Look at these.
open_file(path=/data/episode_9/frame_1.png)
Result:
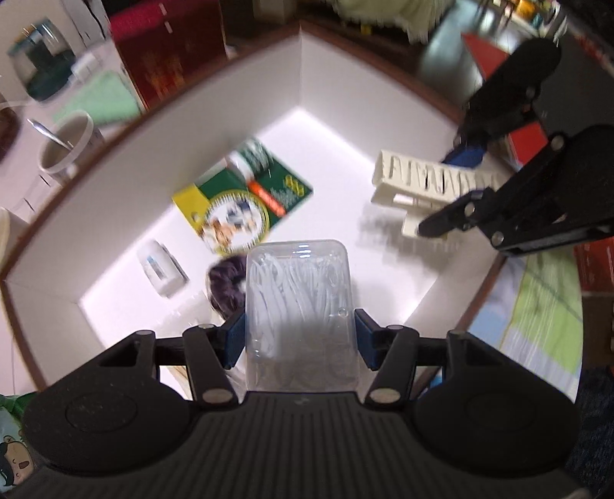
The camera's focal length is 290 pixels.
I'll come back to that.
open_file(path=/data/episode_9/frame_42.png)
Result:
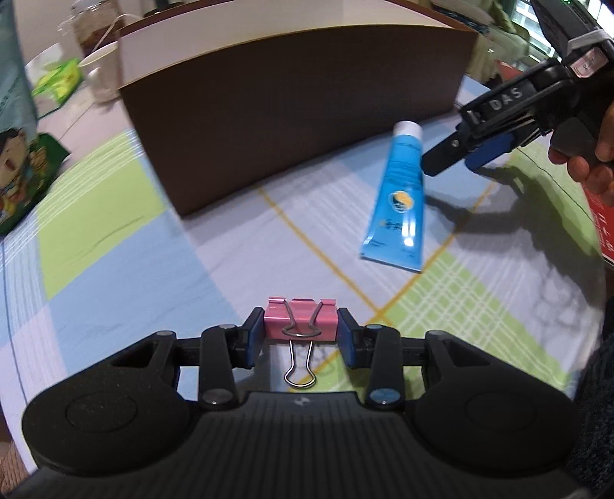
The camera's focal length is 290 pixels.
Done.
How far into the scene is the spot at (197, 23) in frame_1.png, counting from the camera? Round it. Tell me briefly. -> Close to 19 centimeters.
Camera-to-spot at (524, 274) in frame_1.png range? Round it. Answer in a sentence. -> The depth is 25 centimeters.
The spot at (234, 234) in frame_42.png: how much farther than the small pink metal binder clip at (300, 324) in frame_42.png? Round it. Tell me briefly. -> About 6 centimeters further away.
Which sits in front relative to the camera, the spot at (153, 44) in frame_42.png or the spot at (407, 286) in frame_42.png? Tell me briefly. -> The spot at (407, 286) in frame_42.png.
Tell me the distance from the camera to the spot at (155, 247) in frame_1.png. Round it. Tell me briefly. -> 23 centimeters.
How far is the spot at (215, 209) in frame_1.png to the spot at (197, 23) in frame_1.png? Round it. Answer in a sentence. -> They're about 19 centimeters apart.
